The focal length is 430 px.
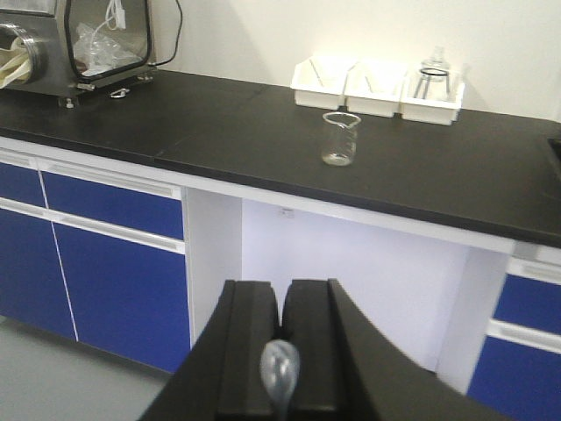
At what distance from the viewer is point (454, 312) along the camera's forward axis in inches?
44.42

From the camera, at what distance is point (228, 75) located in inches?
61.33

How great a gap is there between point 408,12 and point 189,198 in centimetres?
87.0

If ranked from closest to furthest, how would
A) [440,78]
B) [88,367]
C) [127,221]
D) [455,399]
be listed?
[455,399] < [127,221] < [440,78] < [88,367]

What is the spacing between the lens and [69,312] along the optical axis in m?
1.254

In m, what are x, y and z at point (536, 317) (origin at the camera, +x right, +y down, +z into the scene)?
(0.452, 0.213, 0.771)

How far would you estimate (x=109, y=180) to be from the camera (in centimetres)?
98.8

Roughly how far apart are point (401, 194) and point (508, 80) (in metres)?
0.744

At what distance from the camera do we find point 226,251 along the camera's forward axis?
1.237 m

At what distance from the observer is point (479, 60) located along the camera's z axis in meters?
1.292

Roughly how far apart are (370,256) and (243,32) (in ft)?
2.835

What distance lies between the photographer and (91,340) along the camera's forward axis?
1.276 metres

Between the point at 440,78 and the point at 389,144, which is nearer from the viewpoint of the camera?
the point at 389,144

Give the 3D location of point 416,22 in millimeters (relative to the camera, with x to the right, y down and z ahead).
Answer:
(407, -522, 1302)

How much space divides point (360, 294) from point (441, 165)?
0.485 m

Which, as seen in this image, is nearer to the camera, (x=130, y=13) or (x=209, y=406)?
(x=209, y=406)

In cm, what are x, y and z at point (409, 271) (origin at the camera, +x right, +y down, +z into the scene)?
(34.7, 20.1, 116.6)

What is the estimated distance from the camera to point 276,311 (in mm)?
105

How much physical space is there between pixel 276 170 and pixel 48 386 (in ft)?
3.224

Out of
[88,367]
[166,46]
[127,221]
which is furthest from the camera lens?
[166,46]

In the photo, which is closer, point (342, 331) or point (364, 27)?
point (342, 331)

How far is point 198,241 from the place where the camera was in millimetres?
1052

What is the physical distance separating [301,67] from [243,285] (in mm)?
1260
